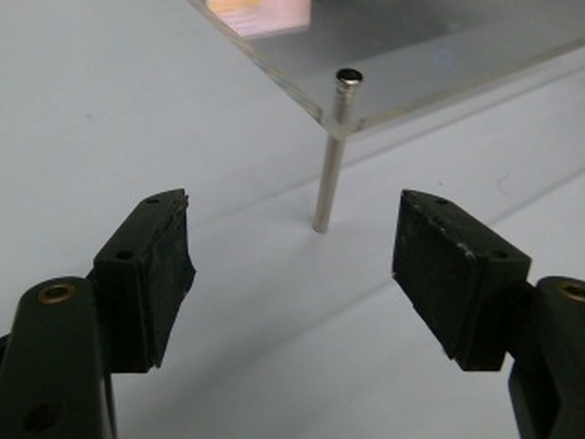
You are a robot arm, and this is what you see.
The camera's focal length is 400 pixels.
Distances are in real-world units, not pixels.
Measure how far point (478, 160) and point (138, 63) are from each other. Answer in a sentence.
Point (478, 160) and point (138, 63) are 18 centimetres apart.
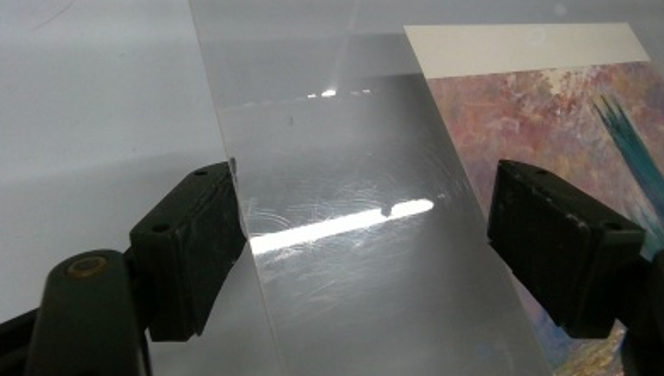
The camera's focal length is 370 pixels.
Measure how far point (559, 290) and point (494, 341) are from each other. Answer in a sentence.
Point (559, 290) and point (494, 341) are 8 centimetres apart.
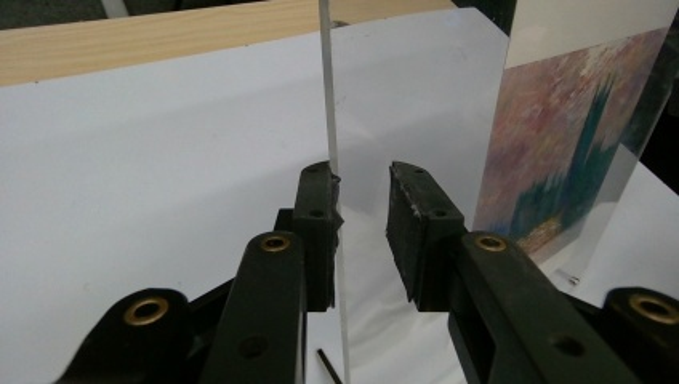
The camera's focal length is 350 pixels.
Measure how far point (50, 333) and point (532, 336) are from each other. Answer in a sentence.
Point (50, 333) and point (532, 336) are 28 centimetres apart.
